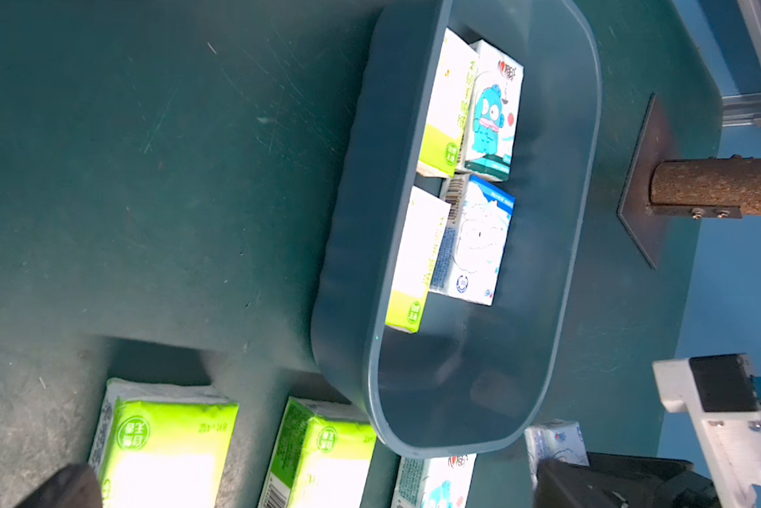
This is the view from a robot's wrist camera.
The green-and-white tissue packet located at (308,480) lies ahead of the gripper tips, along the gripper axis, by 8 cm.
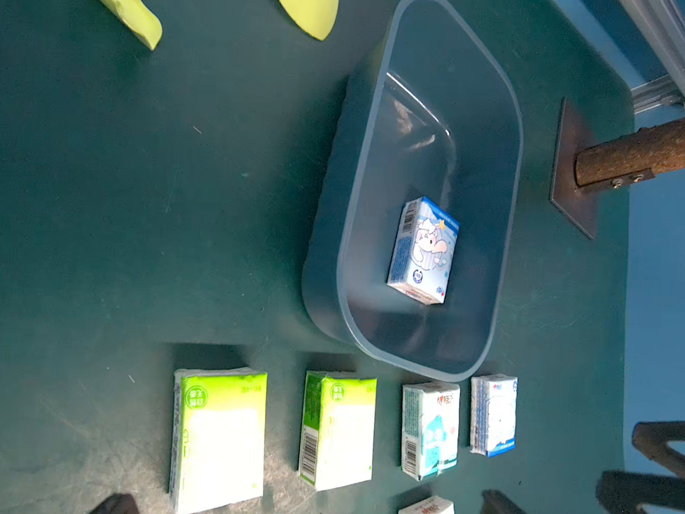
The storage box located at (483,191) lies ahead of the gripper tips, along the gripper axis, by 25 cm.
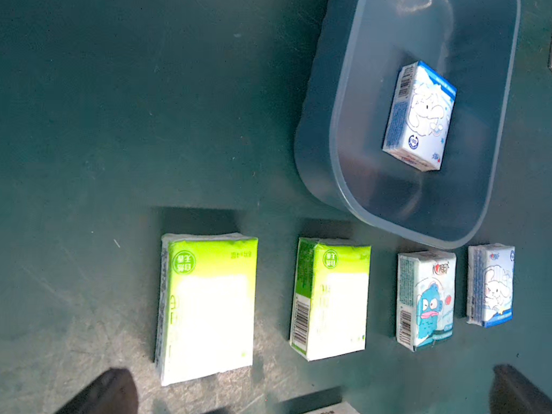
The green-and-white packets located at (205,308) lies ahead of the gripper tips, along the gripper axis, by 8 cm.
